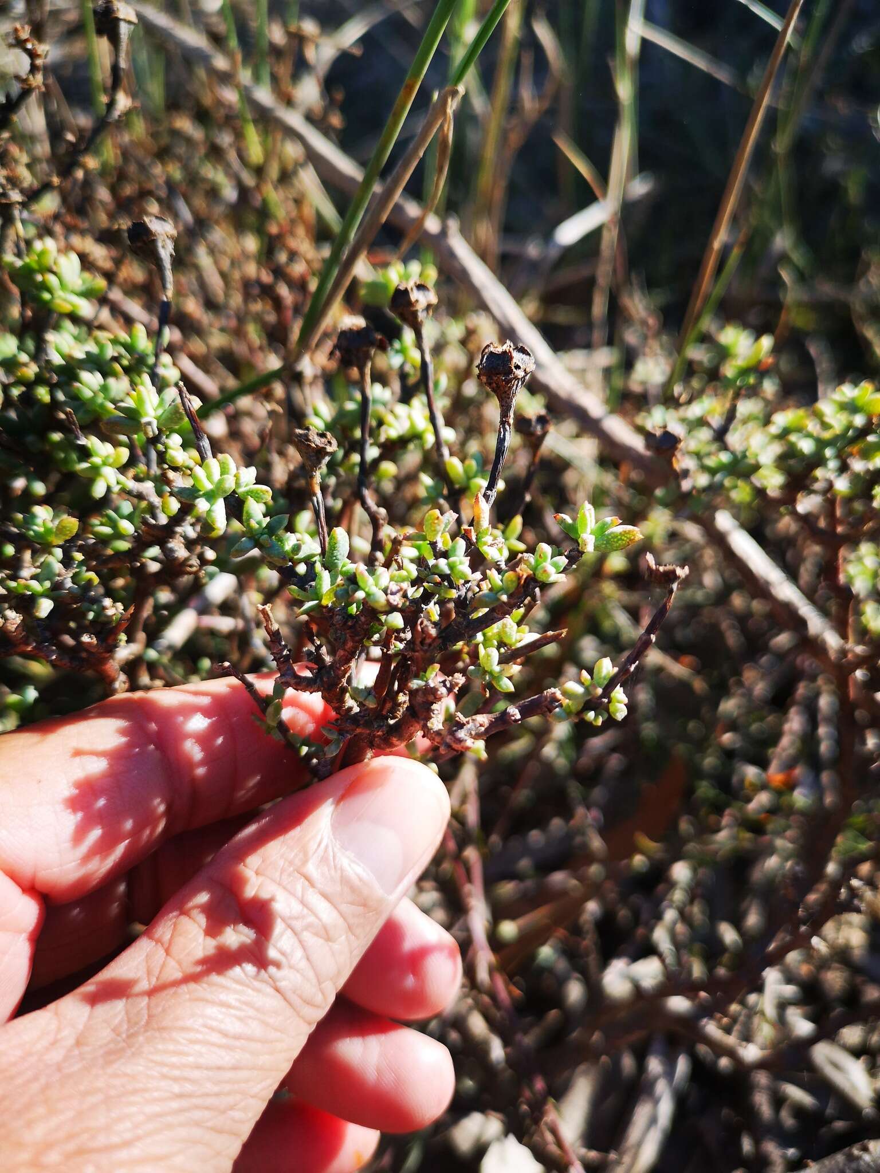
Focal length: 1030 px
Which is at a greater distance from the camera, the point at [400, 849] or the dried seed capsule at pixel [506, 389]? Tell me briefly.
The point at [400, 849].
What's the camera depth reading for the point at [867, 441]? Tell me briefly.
I'd estimate 16.9cm.
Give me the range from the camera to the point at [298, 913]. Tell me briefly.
15.8cm or so.
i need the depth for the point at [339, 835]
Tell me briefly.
I'd estimate 16.0cm.
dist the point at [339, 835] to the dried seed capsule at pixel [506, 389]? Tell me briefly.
approx 7.3cm
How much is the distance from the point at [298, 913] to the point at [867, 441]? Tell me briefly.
Roughly 11.8cm.
